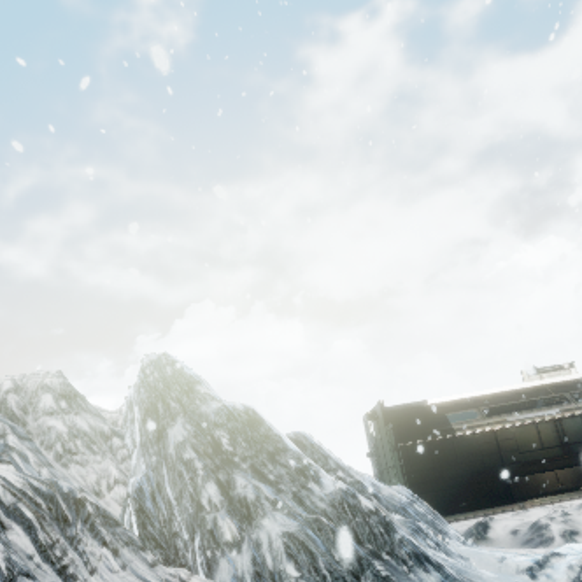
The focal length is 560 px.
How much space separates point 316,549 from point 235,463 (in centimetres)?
180

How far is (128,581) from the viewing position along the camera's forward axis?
17.8 feet

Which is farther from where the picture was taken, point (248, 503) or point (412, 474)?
point (412, 474)

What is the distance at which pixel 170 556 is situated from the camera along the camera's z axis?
7.21 metres

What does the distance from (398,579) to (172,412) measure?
4193 millimetres

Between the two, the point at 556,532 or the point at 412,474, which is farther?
the point at 412,474

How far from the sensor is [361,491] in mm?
10033

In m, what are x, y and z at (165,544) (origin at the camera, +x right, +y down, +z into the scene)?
(-1.65, 3.41, 7.35)

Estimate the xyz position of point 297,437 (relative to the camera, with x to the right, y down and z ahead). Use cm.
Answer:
(14, 300, 1109)

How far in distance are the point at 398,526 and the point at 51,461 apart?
18.2 feet

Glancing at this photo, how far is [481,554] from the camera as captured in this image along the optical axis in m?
7.98

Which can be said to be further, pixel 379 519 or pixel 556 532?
pixel 556 532

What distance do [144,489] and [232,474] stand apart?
1435 mm

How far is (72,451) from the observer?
30.4 feet

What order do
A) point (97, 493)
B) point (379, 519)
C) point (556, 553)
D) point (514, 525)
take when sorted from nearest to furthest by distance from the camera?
point (379, 519)
point (556, 553)
point (97, 493)
point (514, 525)

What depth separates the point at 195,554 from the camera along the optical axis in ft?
22.8

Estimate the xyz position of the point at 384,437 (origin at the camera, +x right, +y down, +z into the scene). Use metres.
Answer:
(3.98, 6.34, 23.34)

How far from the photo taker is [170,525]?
743cm

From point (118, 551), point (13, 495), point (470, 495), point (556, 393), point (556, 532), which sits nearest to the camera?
point (13, 495)

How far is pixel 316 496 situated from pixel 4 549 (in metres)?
3.80

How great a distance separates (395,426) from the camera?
21049 millimetres

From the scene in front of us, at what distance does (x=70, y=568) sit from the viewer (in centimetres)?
493

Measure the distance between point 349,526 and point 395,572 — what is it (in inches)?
29.9
